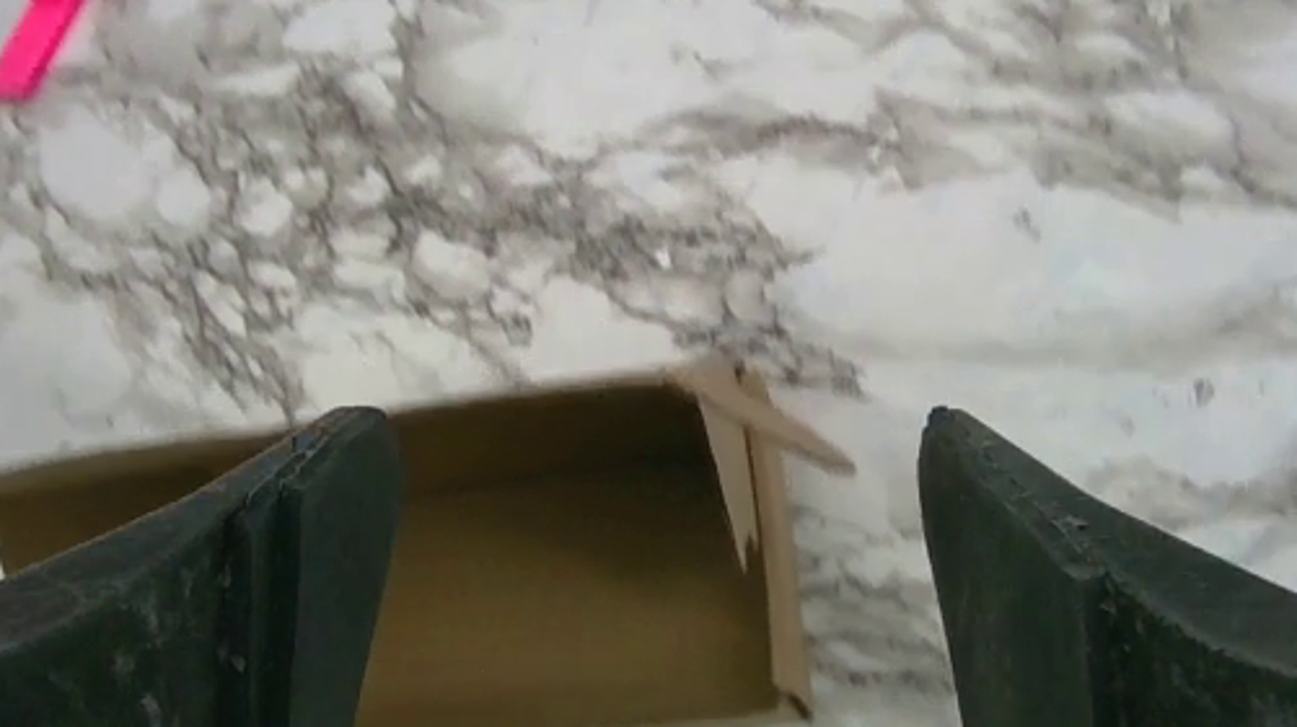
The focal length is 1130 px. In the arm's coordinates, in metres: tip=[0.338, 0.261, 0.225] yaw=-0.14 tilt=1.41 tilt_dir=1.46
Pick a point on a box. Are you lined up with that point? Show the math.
Box: at (591, 606)
Where the gripper would land, going straight down: (807, 683)
Error right in the image ≈ -0.071 m
Error up in the image ≈ 0.034 m
Image right, in the arm's axes = (cos(yaw), sin(yaw)) = (cos(-0.14), sin(-0.14)) = (0.990, -0.140)
Image up, in the arm's axes = (-sin(yaw), cos(yaw)) = (0.140, 0.990)
Move = error right × image right + error up × image up = -0.071 × (0.990, -0.140) + 0.034 × (0.140, 0.990) = (-0.066, 0.044) m
Goal = tip + move = (0.338, 0.261) + (-0.066, 0.044) = (0.272, 0.305) m
Length of the move = √((-0.066)² + 0.044²) = 0.079 m
Lined up (within 0.02 m)? 0.079 ≥ 0.02, so no
